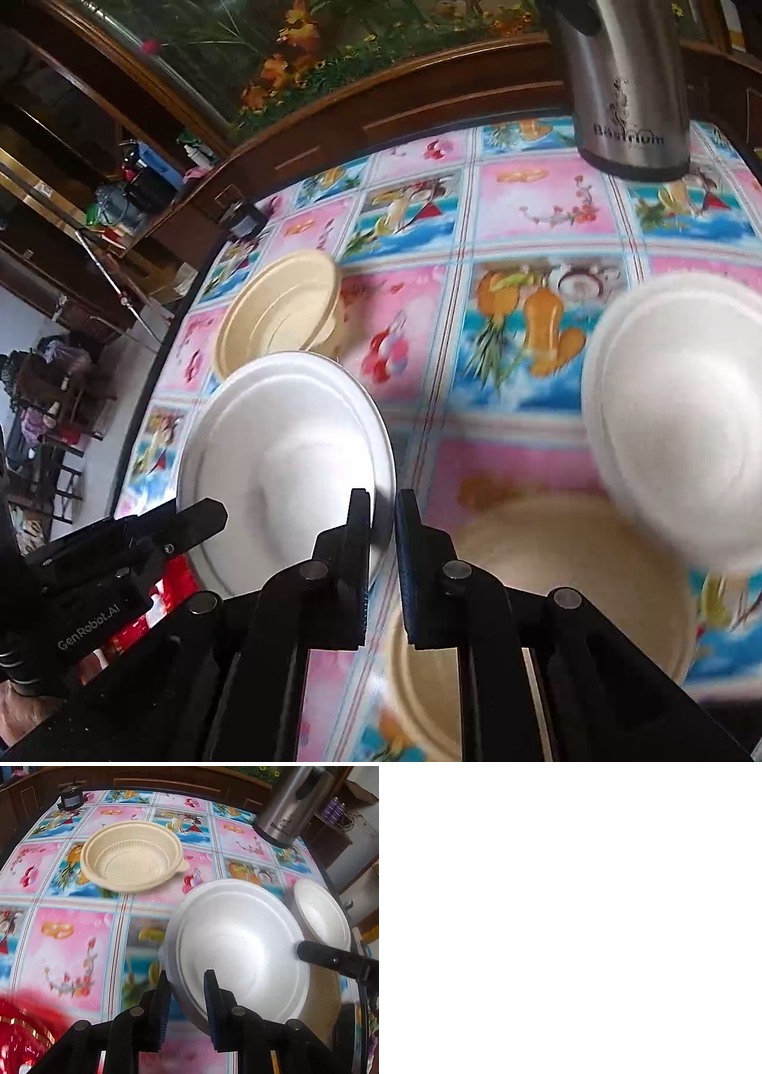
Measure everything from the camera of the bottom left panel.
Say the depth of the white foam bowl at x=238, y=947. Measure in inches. 6.6 in
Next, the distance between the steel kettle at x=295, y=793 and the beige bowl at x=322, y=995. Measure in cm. 41.4 cm
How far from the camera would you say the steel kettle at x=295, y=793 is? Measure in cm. 29.5 cm
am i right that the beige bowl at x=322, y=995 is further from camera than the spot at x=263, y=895 yes
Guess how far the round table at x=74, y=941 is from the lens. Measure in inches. 8.0 in
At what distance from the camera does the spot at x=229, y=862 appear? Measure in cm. 34.0 cm
